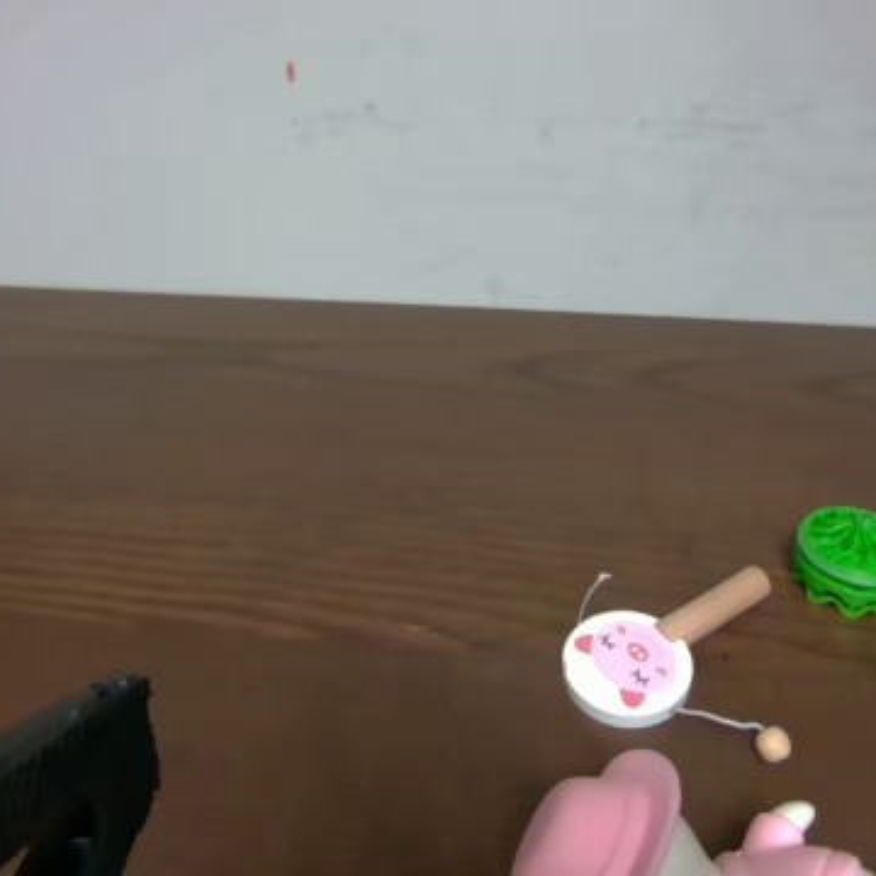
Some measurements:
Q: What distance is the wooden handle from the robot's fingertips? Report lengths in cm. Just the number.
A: 25.9
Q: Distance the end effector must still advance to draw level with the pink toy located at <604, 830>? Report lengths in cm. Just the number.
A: 6.6
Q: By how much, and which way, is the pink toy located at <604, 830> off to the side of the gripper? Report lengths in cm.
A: right by 2.1
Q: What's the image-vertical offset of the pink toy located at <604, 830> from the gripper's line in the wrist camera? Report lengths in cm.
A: down by 10.6
